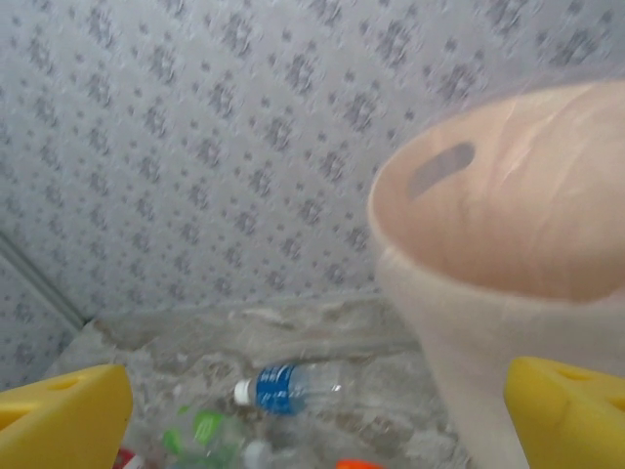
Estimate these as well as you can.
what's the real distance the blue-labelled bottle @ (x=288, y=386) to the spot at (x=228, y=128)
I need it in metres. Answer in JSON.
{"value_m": 0.354}
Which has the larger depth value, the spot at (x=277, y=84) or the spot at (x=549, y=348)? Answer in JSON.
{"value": "spot at (x=277, y=84)"}
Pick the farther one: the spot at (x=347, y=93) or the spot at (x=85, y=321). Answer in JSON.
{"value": "spot at (x=85, y=321)"}
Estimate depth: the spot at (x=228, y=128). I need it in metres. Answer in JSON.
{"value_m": 0.533}
